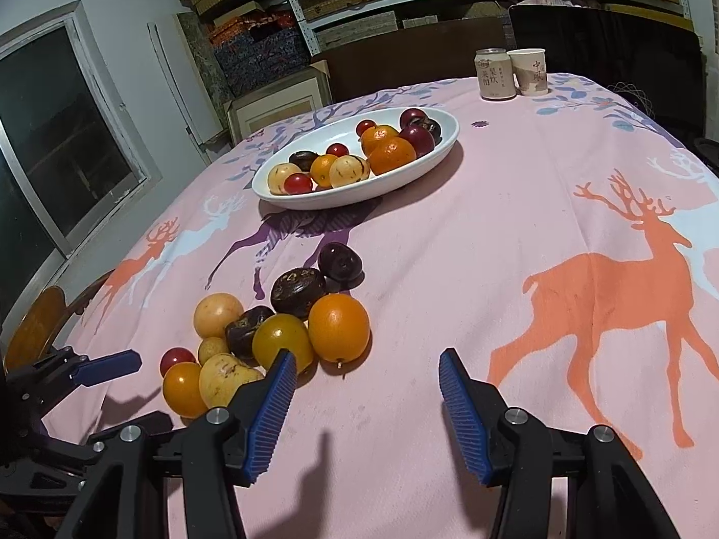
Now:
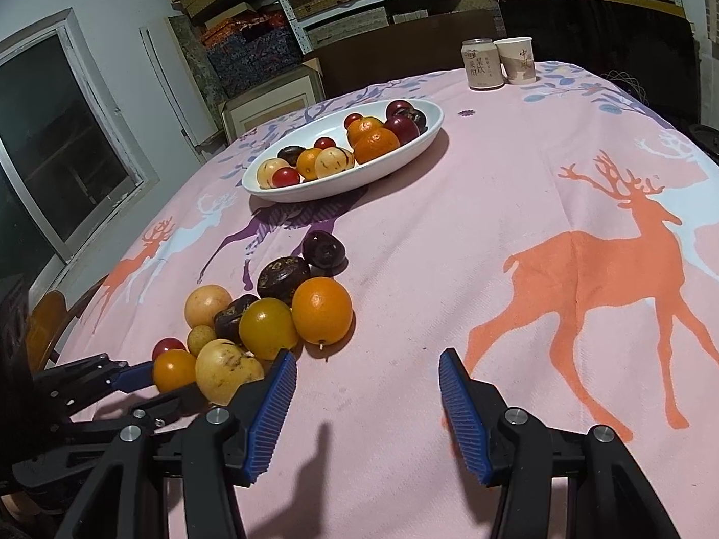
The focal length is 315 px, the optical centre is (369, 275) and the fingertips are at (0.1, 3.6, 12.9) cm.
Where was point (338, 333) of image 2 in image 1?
[355, 351]
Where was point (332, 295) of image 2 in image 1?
[349, 312]
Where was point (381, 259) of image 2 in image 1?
[398, 274]
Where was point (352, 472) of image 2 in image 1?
[363, 486]
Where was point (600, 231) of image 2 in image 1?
[615, 253]
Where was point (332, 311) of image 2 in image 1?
[349, 328]
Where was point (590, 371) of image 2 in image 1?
[604, 393]
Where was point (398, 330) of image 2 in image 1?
[417, 349]
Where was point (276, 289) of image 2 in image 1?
[291, 301]
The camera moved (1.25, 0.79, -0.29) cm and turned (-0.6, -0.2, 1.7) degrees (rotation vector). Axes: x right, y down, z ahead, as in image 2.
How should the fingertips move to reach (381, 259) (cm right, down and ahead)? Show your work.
In image 1: (398, 274)
Lens distortion: small
With the camera's turn undone = (398, 274) rotated by (0.6, 0.2, -1.7) degrees = (399, 270)
Parallax in x = 399 - 381 = 18 px
Pixels from centre = 399 - 369 = 30 px
Depth = (focal length × move right - pixels from centre × move ahead) / parallax = (315 × 1.25 - 30 × (-0.29)) / 18 = (393.75 - (-8.7)) / 18 = 402.45 / 18 = 22.4 cm
Right of the camera = (x - centre x) × depth / focal length = (381 - 369) × 22.4 / 315 = 0.9 cm
Down from the camera = (y - centre y) × depth / focal length = (259 - 275) × 22.4 / 315 = -1.1 cm
Offset = (right, down, depth) - fingertips = (0.9, -1.1, 22.4) - (0.1, 3.6, 12.9) = (0.8, -4.7, 9.5) cm
Would closing now pinch that exact spot? no
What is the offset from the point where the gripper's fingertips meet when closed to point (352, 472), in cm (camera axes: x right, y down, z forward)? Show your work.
In image 1: (363, 486)
Lens distortion: too large to triangulate
Depth ≈ 12.4 cm
Right of the camera ≈ -0.8 cm
Down from the camera ≈ 9.0 cm
Offset = (right, down, depth) - fingertips = (-0.8, 9.0, 12.4) - (0.1, 3.6, 12.9) = (-0.9, 5.4, -0.5) cm
Would closing now pinch that exact spot? no
